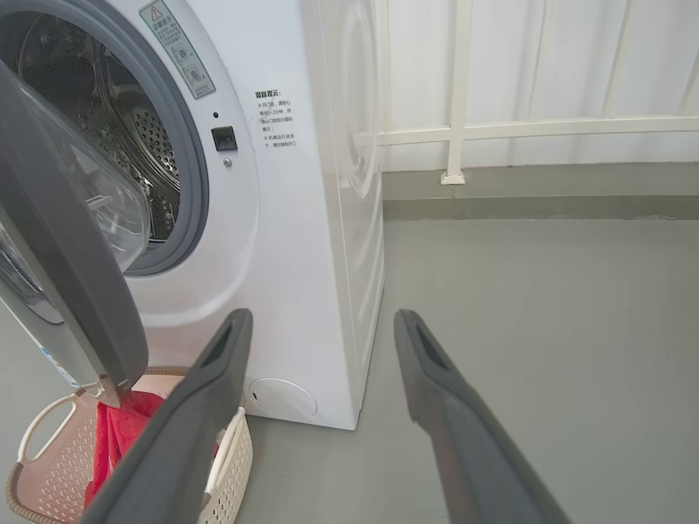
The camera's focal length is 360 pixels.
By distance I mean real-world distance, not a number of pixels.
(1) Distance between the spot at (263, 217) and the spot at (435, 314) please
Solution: About 49.0 cm
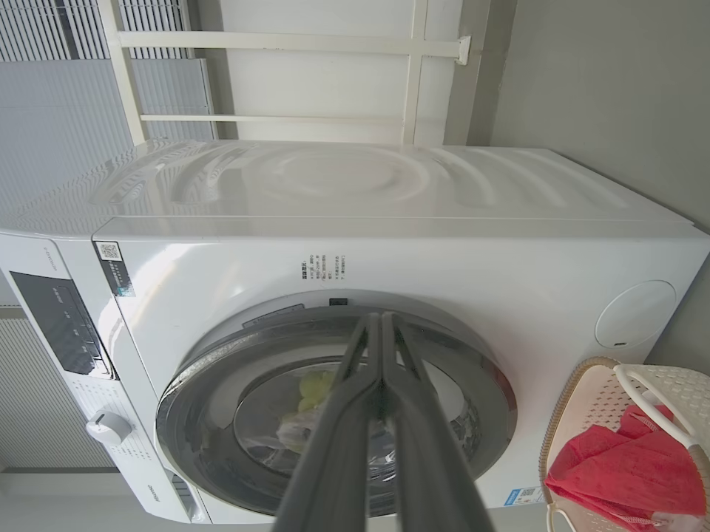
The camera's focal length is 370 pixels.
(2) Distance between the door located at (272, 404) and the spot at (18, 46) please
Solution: About 115.6 cm
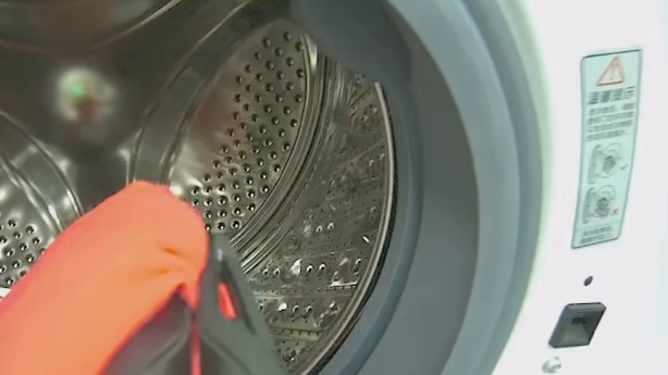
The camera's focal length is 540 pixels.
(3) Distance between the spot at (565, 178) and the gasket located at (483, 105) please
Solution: About 4.6 cm
